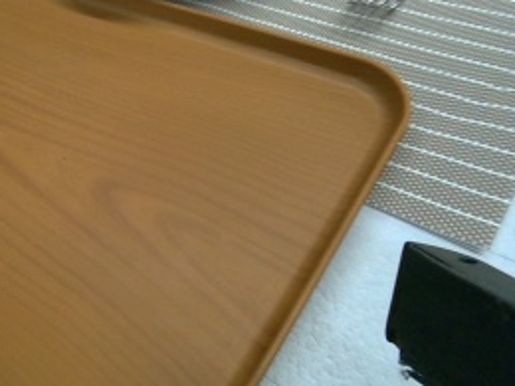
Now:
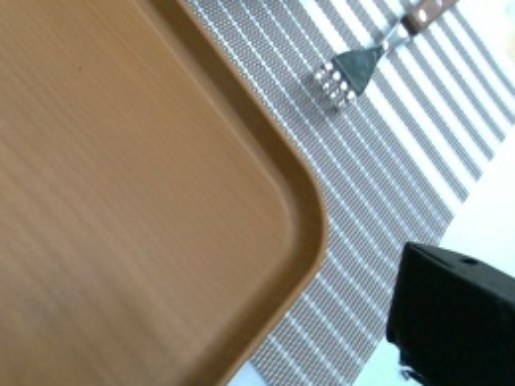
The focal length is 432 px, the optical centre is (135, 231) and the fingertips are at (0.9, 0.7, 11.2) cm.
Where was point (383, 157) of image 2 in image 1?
[464, 16]
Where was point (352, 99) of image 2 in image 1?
out of view
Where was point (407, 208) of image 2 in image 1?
out of view
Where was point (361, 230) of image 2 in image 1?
[456, 78]
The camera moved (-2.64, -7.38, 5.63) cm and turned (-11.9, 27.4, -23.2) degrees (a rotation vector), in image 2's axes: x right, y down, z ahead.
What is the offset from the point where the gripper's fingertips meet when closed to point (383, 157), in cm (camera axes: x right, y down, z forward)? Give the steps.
In image 1: (464, 16)
Lens distortion: small
Corrected for the turn = (464, 16) rotated by (11.9, -27.4, 23.2) degrees = (289, 55)
Disparity in y = 55 - 157 = -102 px
Pixels from centre = 55 - 231 = -176 px
Depth = (focal length × move down - pixels from centre × move ahead) / disparity = (432 × (-7.38) - (-176) × 5.63) / (-102) = (-3188.16 - (-990.88)) / (-102) = -2197.28 / (-102) = 21.5 cm
Right of the camera = (x - centre x) × depth / focal length = (383 - 135) × 21.5 / 432 = 12.3 cm
Down from the camera = (y - centre y) × depth / focal length = (157 - 231) × 21.5 / 432 = -3.7 cm
From the fingertips = (right, down, depth) - fingertips = (12.3, -3.7, 21.5) - (0.9, 0.7, 11.2) = (11.4, -4.4, 10.3) cm
Between the fingers? no
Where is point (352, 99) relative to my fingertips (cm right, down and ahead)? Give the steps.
In image 1: out of view, so can't triangulate
Depth by eye ≈ 21.6 cm
Right of the camera = (x - centre x) × depth / focal length = (352 - 135) × 21.6 / 432 = 10.9 cm
Down from the camera = (y - centre y) × depth / focal length = (99 - 231) × 21.6 / 432 = -6.6 cm
From the fingertips = (right, down, depth) - fingertips = (10.9, -6.6, 21.6) - (0.9, 0.7, 11.2) = (10.0, -7.3, 10.4) cm
Between the fingers? no
